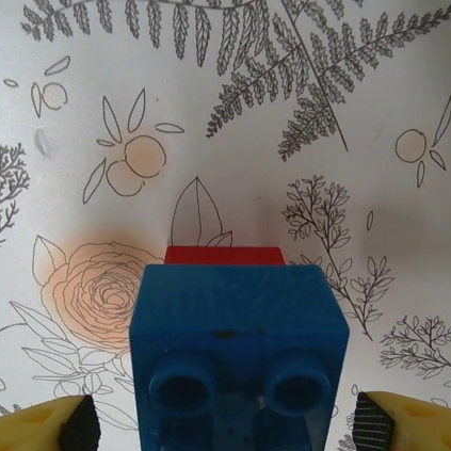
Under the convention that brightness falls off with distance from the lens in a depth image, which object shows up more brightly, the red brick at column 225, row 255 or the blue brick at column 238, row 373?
The blue brick.

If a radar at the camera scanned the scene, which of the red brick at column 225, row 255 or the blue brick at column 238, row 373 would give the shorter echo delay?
The blue brick.

